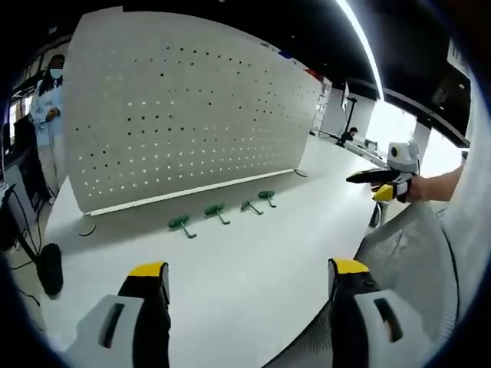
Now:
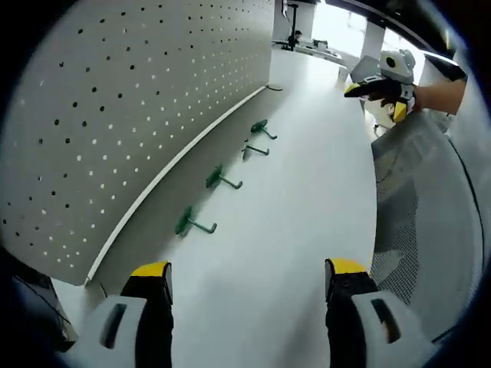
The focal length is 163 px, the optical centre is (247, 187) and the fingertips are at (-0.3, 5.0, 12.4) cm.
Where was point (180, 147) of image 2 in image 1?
[195, 185]
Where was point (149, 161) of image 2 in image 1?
[168, 181]
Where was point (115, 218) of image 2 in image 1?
[127, 198]
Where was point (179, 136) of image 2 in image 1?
[198, 177]
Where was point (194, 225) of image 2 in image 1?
[183, 228]
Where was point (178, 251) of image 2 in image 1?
[162, 235]
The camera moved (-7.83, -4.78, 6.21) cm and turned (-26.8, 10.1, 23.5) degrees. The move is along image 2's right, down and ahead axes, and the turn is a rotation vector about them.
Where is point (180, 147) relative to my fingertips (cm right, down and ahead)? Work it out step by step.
In image 1: (195, 185)
Lens distortion: too large to triangulate
Depth: about 26.1 cm
Right of the camera: about -11.7 cm
Down from the camera: about -7.0 cm
Offset = (right, down, depth) - fingertips = (-11.7, -7.0, 26.1) - (-0.3, 5.0, 12.4) = (-11.4, -12.0, 13.7) cm
If I closed now, would that point be between the fingertips? no
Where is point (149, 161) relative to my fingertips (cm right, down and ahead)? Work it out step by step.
In image 1: (168, 181)
Lens distortion: too large to triangulate
Depth: about 20.7 cm
Right of the camera: about -14.6 cm
Down from the camera: about -3.9 cm
Offset = (right, down, depth) - fingertips = (-14.6, -3.9, 20.7) - (-0.3, 5.0, 12.4) = (-14.3, -8.9, 8.3) cm
If I closed now, would that point be between the fingertips? no
